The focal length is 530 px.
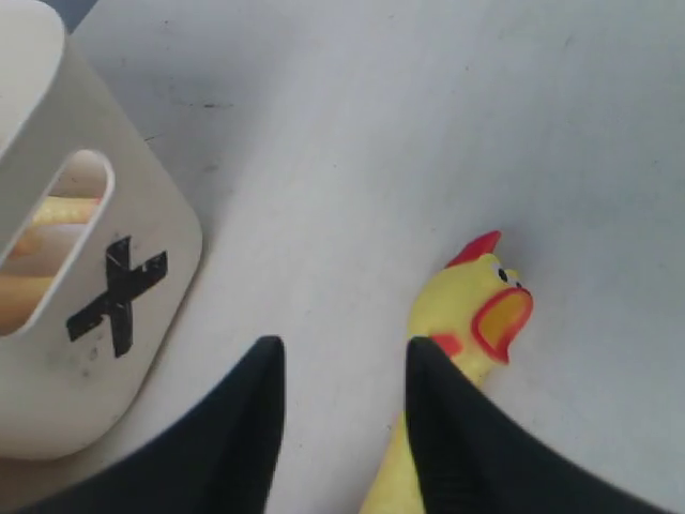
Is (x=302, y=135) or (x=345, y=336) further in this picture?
(x=302, y=135)

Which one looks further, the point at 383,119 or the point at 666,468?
the point at 383,119

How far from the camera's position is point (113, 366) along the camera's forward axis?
0.835 feet

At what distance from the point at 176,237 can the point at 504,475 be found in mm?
245

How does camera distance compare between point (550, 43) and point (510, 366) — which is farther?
point (550, 43)

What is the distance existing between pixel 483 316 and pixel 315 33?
271 millimetres

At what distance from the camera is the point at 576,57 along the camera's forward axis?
0.328 meters

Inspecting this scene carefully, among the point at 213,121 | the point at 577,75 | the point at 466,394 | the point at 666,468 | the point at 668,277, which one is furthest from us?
the point at 213,121

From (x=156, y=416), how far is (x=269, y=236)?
0.369 ft

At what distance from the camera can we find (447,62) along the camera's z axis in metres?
0.351

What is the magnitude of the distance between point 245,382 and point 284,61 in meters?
0.335

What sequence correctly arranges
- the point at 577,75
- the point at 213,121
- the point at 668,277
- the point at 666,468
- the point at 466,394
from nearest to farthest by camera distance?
the point at 466,394
the point at 666,468
the point at 668,277
the point at 577,75
the point at 213,121

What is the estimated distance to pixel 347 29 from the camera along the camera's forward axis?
39.3cm

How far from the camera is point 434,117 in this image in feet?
1.083

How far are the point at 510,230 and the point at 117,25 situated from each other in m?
0.387

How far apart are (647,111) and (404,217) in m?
0.147

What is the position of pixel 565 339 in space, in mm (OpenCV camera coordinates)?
(103, 49, 243)

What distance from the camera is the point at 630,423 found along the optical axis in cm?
22.1

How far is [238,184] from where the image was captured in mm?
338

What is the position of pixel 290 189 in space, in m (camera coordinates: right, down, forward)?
(-0.032, -0.027, 0.327)

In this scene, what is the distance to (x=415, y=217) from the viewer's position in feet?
0.968

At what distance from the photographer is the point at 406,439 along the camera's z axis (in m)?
0.209

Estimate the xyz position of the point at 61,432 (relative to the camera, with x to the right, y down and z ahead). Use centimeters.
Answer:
(-12.9, 9.1, 24.5)
